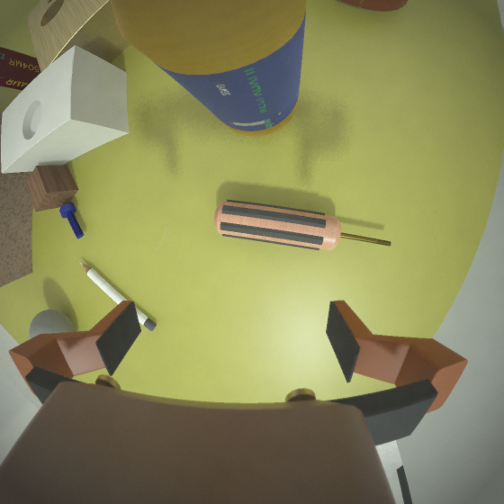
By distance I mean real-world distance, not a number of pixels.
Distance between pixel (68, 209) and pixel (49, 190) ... 0.03 meters
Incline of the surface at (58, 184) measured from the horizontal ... 90°
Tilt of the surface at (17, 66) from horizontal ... 90°
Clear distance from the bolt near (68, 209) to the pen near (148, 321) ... 0.02 meters
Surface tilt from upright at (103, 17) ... 0°
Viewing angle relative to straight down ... 17°
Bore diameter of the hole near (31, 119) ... 0.03 meters
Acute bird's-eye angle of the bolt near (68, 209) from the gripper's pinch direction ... 59°
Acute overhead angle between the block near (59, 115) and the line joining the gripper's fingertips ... 7°
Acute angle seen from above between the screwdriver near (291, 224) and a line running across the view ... 7°
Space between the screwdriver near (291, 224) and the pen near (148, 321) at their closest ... 0.10 meters
